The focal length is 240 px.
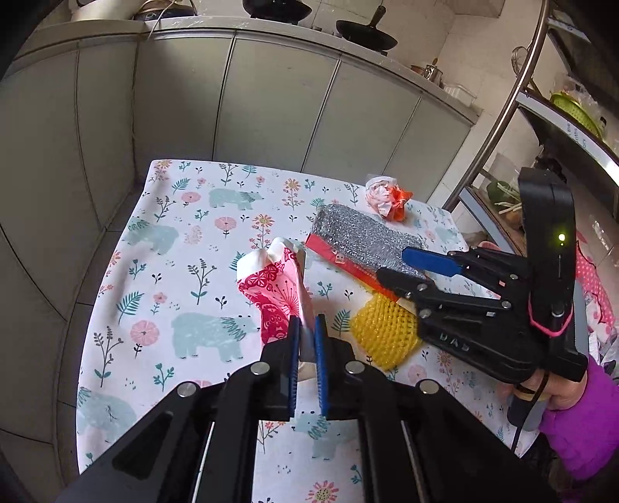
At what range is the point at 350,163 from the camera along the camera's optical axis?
1.023 metres

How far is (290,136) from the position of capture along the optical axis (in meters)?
0.880

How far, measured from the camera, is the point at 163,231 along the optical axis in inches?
7.98

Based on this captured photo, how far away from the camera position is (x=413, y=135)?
3.032 ft

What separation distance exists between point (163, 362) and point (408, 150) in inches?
47.47

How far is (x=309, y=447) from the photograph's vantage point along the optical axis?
0.125m

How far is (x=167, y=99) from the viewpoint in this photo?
2.065 feet

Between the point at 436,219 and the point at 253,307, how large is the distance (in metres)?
0.364

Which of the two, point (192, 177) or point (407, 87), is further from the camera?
point (407, 87)

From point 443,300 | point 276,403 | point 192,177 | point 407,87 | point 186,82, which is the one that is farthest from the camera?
point 407,87

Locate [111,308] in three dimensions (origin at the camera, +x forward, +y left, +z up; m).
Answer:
(0.135, 0.151, -0.035)

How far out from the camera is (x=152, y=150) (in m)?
0.775

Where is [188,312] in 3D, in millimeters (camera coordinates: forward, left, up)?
(165, 91, -37)

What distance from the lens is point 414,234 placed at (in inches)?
13.25

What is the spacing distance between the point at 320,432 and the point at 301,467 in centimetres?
3.0

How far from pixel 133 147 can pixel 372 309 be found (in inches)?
43.36

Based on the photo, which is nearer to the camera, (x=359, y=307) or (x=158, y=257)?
(x=158, y=257)
